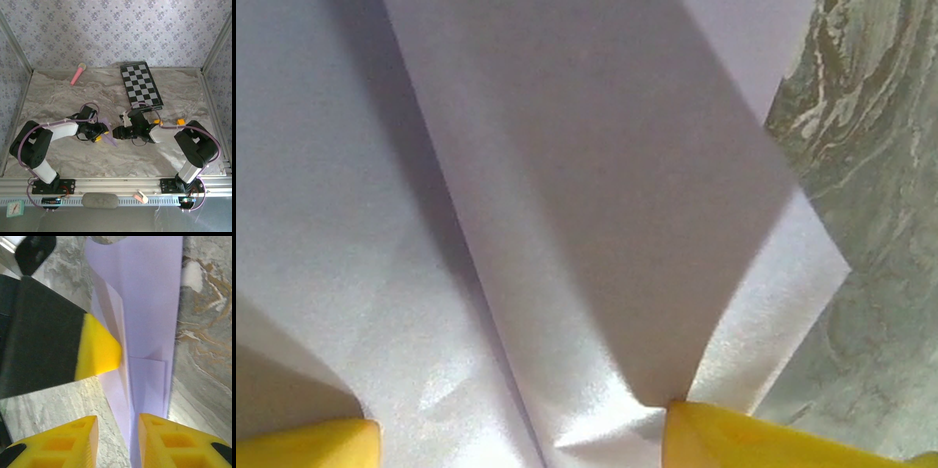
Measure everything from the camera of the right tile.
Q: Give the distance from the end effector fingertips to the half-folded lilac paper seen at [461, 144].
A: 4.7 cm
